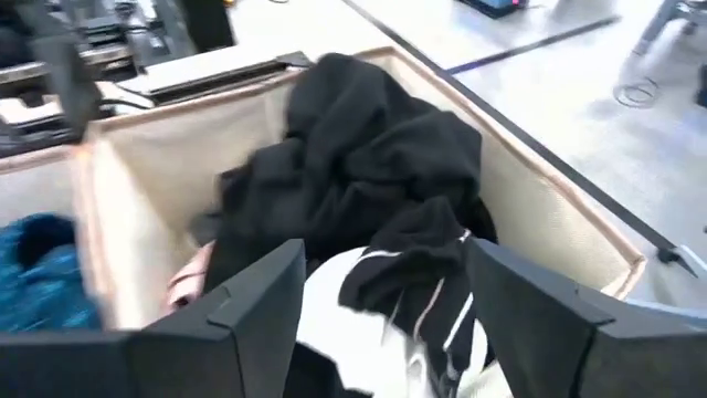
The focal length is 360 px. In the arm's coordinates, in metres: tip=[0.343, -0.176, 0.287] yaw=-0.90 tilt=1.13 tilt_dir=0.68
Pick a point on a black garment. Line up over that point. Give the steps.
Black garment: at (365, 144)
Where the gripper would land: (374, 380)
Error right in the picture ≈ -0.004 m
Error up in the picture ≈ 0.121 m
Picture right, in the arm's axes = (cos(yaw), sin(yaw)) = (cos(-0.90), sin(-0.90)) = (0.622, -0.783)
Picture up, in the arm's axes = (-sin(yaw), cos(yaw)) = (0.783, 0.622)
Move = error right × picture right + error up × picture up = -0.004 × (0.622, -0.783) + 0.121 × (0.783, 0.622) = (0.092, 0.078) m
Goal = tip + move = (0.343, -0.176) + (0.092, 0.078) = (0.435, -0.098) m
Distance to move = √(0.092² + 0.078²) = 0.121 m
Already lined up (within 0.02 m)? 0.121 ≥ 0.02, so no
